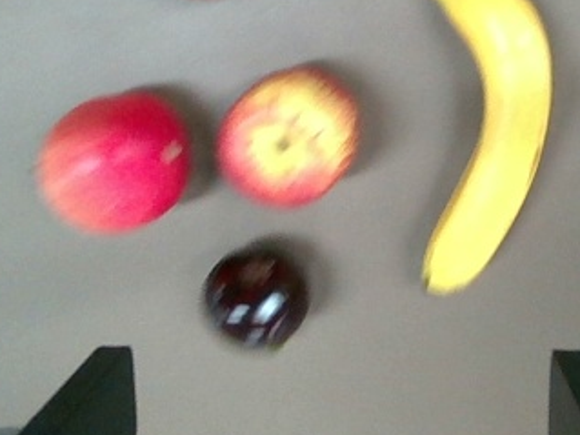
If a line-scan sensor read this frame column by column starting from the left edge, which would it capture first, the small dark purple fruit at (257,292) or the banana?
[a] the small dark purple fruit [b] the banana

[a]

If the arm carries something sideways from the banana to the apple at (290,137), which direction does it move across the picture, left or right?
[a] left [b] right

[a]

